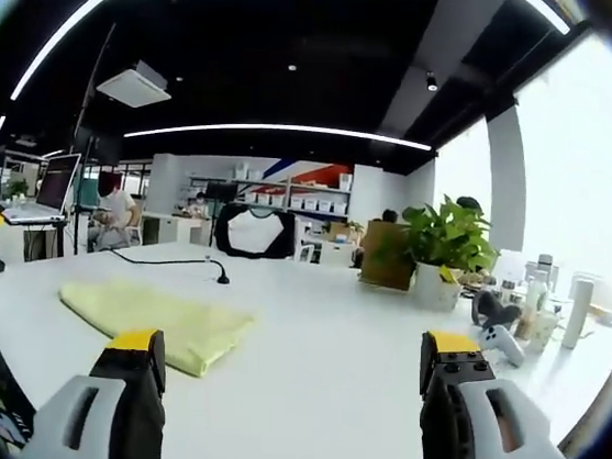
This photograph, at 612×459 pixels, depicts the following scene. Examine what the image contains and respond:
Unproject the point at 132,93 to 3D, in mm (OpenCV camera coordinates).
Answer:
(-2474, -1987, 2208)

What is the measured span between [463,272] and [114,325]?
87.3cm

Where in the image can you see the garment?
[158, 314]

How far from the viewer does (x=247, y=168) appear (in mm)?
5576

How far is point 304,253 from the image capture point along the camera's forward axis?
9.407 feet

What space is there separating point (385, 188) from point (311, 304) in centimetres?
525.0

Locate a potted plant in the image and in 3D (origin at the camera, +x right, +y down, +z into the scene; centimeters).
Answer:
[438, 259], at (42.2, 9.5, 64.5)

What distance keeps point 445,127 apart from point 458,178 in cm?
83.2

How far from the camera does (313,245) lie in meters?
2.986

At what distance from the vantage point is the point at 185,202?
5.587 meters

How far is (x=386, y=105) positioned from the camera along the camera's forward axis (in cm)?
296.7

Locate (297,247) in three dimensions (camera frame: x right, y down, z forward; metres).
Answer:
(-0.101, 0.210, 2.683)

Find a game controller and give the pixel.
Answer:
[499,337]

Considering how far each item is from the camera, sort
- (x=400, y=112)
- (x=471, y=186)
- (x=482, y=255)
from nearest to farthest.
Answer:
(x=482, y=255), (x=471, y=186), (x=400, y=112)

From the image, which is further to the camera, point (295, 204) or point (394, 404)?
point (295, 204)

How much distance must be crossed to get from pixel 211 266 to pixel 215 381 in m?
0.640

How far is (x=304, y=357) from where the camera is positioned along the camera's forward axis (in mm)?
323

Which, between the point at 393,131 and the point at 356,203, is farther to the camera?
the point at 356,203

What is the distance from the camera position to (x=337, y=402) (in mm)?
220

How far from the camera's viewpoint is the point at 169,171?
18.439ft
